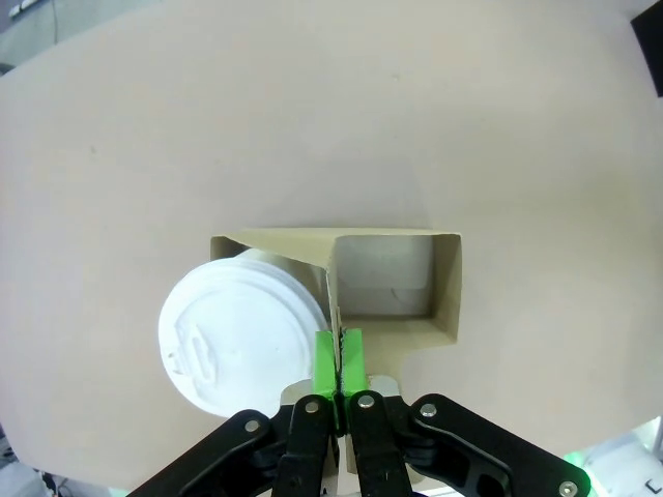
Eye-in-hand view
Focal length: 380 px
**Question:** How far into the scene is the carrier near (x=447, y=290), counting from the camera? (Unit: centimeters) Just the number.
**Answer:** 33.2

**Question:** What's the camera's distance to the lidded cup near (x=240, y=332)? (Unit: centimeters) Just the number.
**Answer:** 17.4

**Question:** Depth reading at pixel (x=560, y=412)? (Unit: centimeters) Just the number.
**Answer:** 35.3

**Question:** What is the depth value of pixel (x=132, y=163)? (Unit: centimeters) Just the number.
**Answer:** 35.2

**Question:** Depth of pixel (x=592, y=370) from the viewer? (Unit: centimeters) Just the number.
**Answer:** 34.8

